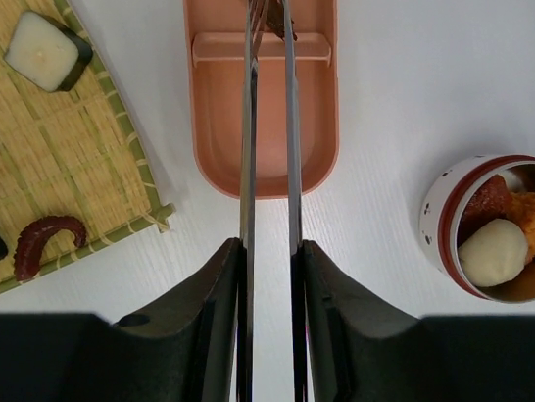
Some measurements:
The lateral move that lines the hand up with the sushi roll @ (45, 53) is one hundred fifty-six millimetres left.
